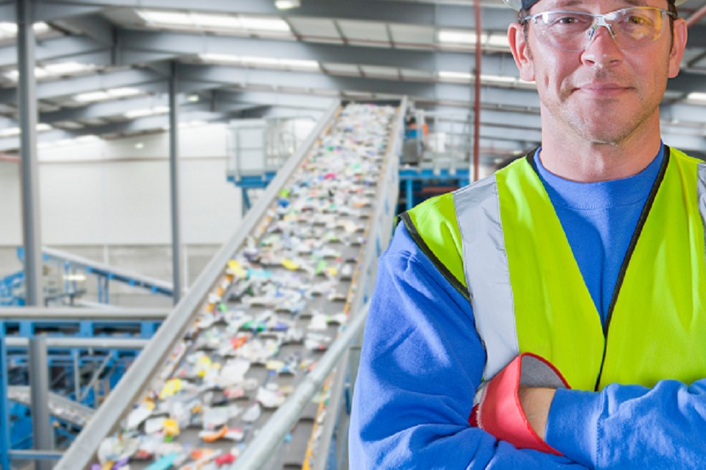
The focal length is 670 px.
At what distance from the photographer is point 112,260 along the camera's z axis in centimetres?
2474

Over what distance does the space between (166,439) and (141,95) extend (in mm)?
18436

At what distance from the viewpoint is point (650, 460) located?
0.95 m

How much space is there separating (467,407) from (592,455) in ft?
0.71

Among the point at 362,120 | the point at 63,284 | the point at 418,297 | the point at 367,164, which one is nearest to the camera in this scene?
the point at 418,297

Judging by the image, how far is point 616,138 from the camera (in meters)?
1.23

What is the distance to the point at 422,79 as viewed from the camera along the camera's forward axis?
17558 mm

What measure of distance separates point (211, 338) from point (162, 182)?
69.4 feet

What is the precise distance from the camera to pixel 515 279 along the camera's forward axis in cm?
115

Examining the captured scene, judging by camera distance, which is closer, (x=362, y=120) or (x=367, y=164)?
(x=367, y=164)

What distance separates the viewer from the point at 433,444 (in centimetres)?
101

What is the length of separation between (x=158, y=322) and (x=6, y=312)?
1.58 metres

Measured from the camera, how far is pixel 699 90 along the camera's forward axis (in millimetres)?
13391

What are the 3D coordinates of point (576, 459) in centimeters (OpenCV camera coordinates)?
(34, 35, 100)

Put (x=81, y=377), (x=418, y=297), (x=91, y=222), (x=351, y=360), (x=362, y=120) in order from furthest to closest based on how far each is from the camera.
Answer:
1. (x=91, y=222)
2. (x=81, y=377)
3. (x=362, y=120)
4. (x=351, y=360)
5. (x=418, y=297)

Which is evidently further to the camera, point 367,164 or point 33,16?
point 33,16

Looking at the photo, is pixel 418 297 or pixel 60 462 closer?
pixel 418 297

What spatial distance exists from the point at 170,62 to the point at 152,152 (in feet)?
24.5

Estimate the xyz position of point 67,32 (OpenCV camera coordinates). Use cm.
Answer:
(-603, -428, 1454)

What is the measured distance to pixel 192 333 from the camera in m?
4.55

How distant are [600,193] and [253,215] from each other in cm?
495

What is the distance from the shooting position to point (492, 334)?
44.5 inches

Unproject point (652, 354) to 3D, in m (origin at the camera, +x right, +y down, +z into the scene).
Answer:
(0.50, 0.20, 1.10)
